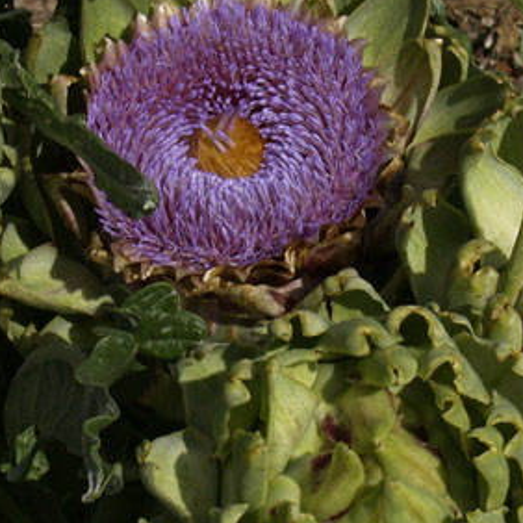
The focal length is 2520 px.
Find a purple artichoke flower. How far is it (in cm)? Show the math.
Location: (236, 134)
Edges: (117, 153), (381, 108)
Size in the image = √((381 - 117)² + (153 - 108)²) = 268 px
Physical size ≈ 6.9 cm
Depth = focal length × physical size / size in the image = 2520 × 6.9 / 268 = 64.9 cm
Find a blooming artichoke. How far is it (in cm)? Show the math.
Location: (255, 119)
Edges: (10, 260), (462, 49)
Size in the image = √((462 - 10)² + (260 - 49)²) = 499 px
Physical size ≈ 12.9 cm
Depth = focal length × physical size / size in the image = 2520 × 12.9 / 499 = 65.1 cm
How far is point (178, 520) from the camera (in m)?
0.608
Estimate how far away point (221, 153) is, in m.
0.644
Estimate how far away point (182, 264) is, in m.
0.636
